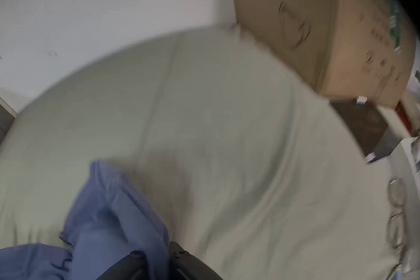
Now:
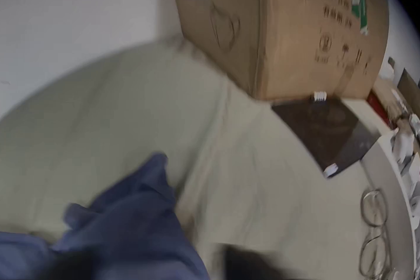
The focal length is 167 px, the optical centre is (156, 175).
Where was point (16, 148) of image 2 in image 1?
[84, 111]
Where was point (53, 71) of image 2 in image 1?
[106, 46]
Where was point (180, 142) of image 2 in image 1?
[275, 117]
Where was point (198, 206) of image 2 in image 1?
[297, 164]
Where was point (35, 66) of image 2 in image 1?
[87, 40]
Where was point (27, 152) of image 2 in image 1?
[103, 114]
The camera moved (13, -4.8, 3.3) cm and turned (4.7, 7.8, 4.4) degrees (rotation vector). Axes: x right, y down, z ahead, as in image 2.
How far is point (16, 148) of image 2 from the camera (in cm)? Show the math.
Match in image 1: (84, 111)
Lens distortion: too large to triangulate
Estimated depth ≈ 36.0 cm
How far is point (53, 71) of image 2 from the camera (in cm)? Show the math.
Match in image 1: (106, 46)
Lens distortion: too large to triangulate
Estimated depth ≈ 61.6 cm
